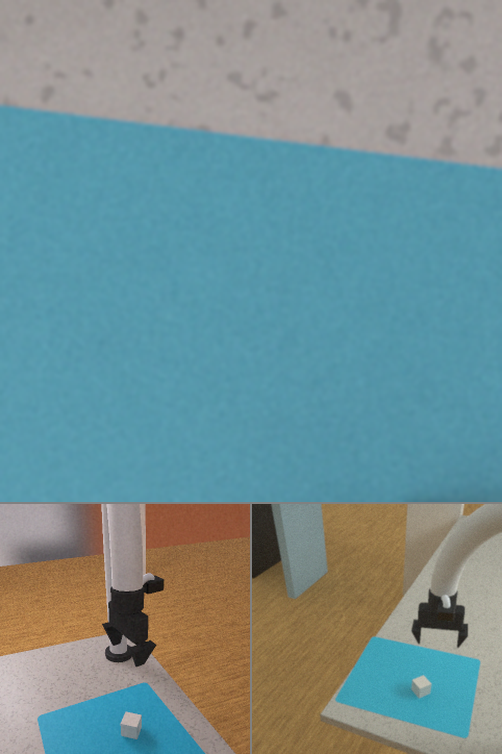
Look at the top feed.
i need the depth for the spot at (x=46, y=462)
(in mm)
Approx. 311 mm
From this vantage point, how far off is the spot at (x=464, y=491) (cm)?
Approx. 31.0 cm
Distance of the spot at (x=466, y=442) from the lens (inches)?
Approx. 12.2 in
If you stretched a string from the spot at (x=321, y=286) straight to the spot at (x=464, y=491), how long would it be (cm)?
Approx. 6.3 cm
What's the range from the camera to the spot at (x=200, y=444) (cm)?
Approx. 31.1 cm
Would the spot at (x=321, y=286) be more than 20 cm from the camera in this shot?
Yes
